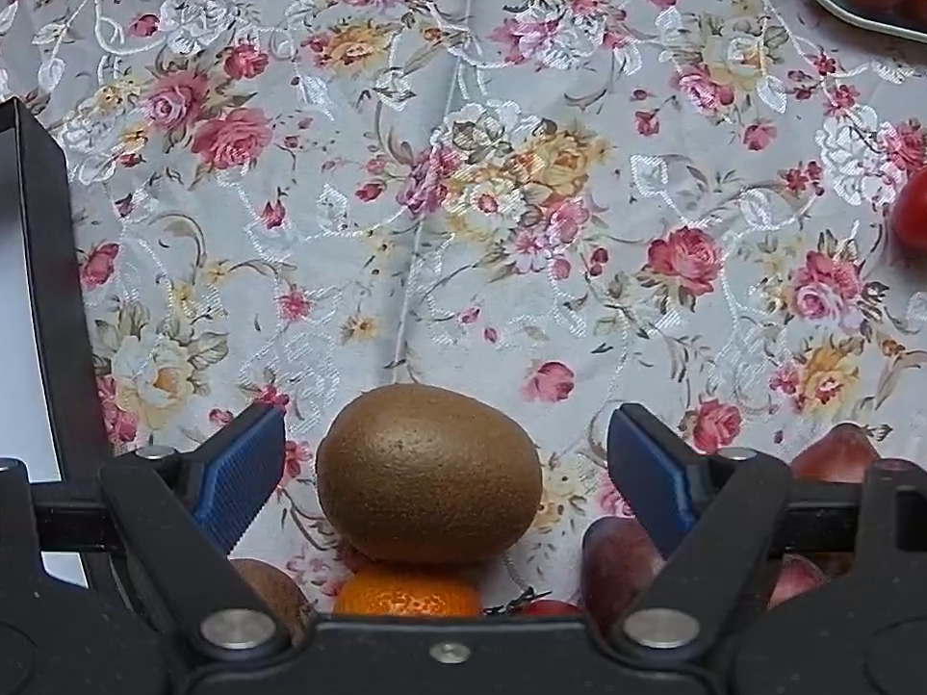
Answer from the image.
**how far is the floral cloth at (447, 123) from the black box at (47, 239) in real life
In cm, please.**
13.8 centimeters

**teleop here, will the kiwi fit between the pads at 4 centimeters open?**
no

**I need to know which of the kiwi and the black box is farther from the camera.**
the black box

